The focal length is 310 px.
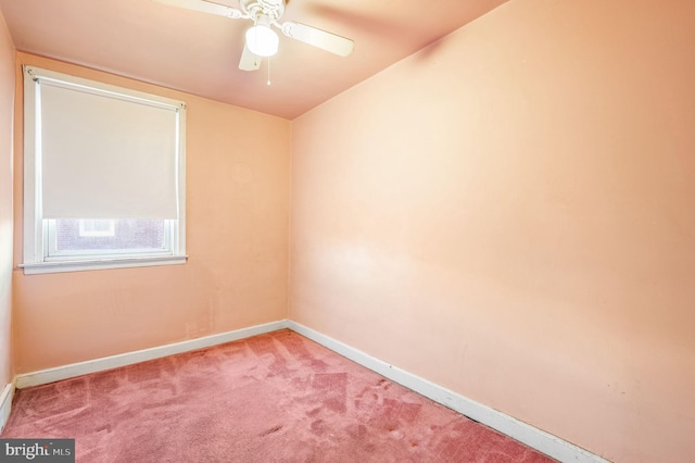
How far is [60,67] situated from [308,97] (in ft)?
6.44

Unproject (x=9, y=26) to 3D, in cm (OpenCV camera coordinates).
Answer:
(-217, -131, 199)

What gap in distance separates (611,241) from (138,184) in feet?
11.1

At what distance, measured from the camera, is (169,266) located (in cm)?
296

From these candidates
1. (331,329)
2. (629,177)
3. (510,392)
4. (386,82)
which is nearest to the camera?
(629,177)

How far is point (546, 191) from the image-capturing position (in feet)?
5.53

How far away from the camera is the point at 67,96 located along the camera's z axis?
2418mm

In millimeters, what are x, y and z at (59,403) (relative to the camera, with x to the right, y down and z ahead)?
(-1967, 1174, 2113)

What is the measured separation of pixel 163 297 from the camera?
2.93 meters

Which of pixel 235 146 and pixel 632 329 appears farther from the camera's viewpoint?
pixel 235 146

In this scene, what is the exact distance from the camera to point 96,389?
7.57 feet

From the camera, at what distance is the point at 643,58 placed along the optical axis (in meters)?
1.39

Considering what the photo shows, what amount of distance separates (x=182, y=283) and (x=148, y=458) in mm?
1647

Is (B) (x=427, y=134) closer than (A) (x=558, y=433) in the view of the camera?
No

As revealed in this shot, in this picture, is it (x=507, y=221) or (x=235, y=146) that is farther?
(x=235, y=146)

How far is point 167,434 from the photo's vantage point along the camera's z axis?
6.00ft

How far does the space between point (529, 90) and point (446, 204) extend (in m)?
0.80

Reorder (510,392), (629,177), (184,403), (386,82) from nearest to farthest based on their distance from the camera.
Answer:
(629,177), (510,392), (184,403), (386,82)

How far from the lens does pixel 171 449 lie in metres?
1.71

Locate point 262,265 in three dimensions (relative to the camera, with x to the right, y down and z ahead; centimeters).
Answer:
(-98, 39, 355)

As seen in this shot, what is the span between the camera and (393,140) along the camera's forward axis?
248cm

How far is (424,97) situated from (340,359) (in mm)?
2342

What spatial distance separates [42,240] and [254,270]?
174 cm
